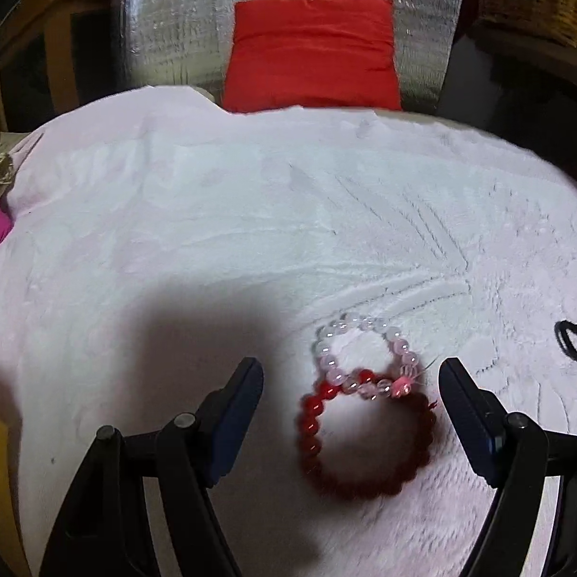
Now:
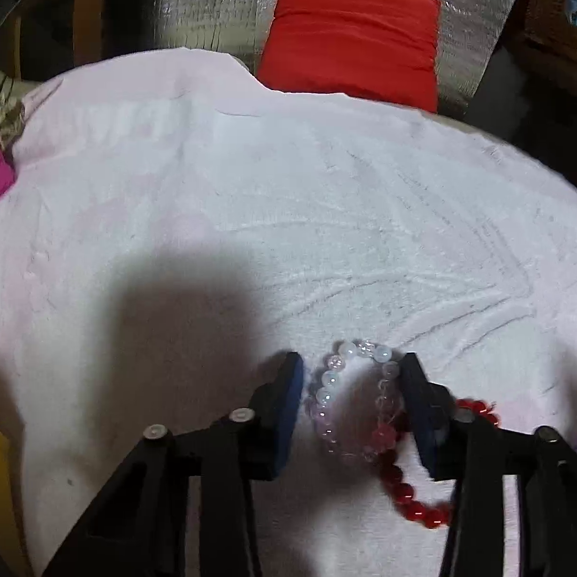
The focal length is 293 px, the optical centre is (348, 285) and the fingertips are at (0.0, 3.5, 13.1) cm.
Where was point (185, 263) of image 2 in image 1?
[137, 280]
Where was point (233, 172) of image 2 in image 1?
[182, 199]
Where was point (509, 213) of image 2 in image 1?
[457, 195]
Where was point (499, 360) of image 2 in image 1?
[417, 340]
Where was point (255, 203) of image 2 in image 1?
[198, 223]
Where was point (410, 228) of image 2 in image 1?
[333, 224]
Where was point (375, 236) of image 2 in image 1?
[295, 236]
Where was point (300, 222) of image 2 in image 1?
[231, 234]
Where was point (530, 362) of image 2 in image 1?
[457, 341]
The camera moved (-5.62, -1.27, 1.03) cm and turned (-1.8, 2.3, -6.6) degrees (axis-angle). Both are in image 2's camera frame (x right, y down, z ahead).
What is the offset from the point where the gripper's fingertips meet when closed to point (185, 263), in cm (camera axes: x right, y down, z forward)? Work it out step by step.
Same point in image 1: (137, 280)
Lens distortion: too large to triangulate
Estimated depth: about 14.4 cm
Right of the camera: about -9.0 cm
Down from the camera: about -1.2 cm
From the fingertips = (right, down, depth) - fingertips = (-9.0, -1.2, 14.4) - (0.0, 3.5, 13.1) = (-9.0, -4.7, 1.3) cm
Between the fingers? no
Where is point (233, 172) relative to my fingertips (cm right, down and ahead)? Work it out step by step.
Same point in image 1: (182, 199)
Lens distortion: too large to triangulate
Estimated depth: about 20.4 cm
Right of the camera: about -8.9 cm
Down from the camera: about -8.8 cm
From the fingertips = (right, down, depth) - fingertips = (-8.9, -8.8, 20.4) - (0.0, 3.5, 13.1) = (-8.9, -12.3, 7.3) cm
Between the fingers? no
